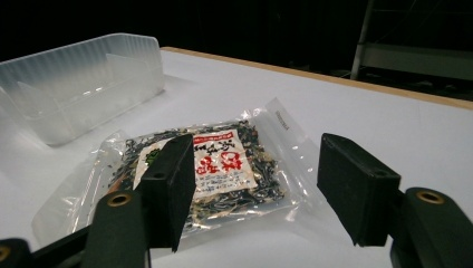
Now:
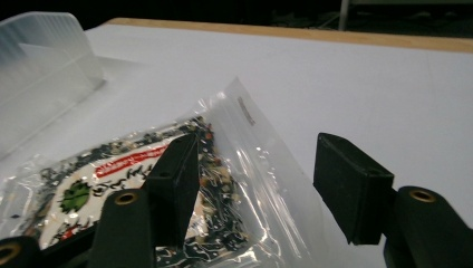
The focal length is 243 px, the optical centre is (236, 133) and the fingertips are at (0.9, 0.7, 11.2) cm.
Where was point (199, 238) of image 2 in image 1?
[251, 189]
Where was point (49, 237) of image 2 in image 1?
[139, 179]
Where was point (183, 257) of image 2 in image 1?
[240, 199]
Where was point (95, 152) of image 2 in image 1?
[167, 133]
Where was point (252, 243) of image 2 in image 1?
[287, 196]
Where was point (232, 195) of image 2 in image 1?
[273, 169]
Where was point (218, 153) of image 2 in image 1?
[261, 144]
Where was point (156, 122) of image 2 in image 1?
[208, 121]
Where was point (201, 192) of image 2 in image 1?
[251, 164]
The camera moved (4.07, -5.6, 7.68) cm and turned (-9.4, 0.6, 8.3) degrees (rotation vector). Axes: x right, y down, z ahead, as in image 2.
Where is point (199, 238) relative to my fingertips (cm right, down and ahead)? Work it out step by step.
In image 1: (251, 189)
Lens distortion: small
Corrected for the turn = (251, 189) rotated by (9.4, -0.6, -8.3) degrees = (253, 146)
Parallax in y = 146 - 238 = -92 px
Pixels from centre = 146 - 133 = 13 px
Depth = (focal length * move down - pixels from centre * move ahead) / parallax = (243 * (-5.6) - 13 * 7.68) / (-92) = (-1360.8 - 99.84) / (-92) = -1460.64 / (-92) = 15.9 cm
Right of the camera = (x - centre x) * depth / focal length = (199 - 236) * 15.9 / 243 = -2.4 cm
Down from the camera = (y - centre y) * depth / focal length = (238 - 133) * 15.9 / 243 = 6.9 cm
Offset = (right, down, depth) - fingertips = (-2.4, 6.9, 15.9) - (0.9, 0.7, 11.2) = (-3.3, 6.2, 4.7) cm
Would closing now pinch that exact spot? no
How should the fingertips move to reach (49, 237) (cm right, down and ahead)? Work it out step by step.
In image 1: (139, 179)
Lens distortion: small
Corrected for the turn = (139, 179) rotated by (9.4, -0.6, -8.3) degrees = (143, 152)
Parallax in x = 143 - 49 = 94 px
Pixels from centre = 143 - 236 = -93 px
Depth = (focal length * move right - pixels from centre * move ahead) / parallax = (243 * 4.07 - (-93) * 7.68) / 94 = (989.01 - (-714.24)) / 94 = 1703.25 / 94 = 18.1 cm
Right of the camera = (x - centre x) * depth / focal length = (49 - 236) * 18.1 / 243 = -13.9 cm
Down from the camera = (y - centre y) * depth / focal length = (237 - 133) * 18.1 / 243 = 7.7 cm
Offset = (right, down, depth) - fingertips = (-13.9, 7.7, 18.1) - (0.9, 0.7, 11.2) = (-14.8, 7.0, 6.9) cm
Would closing now pinch that exact spot? no
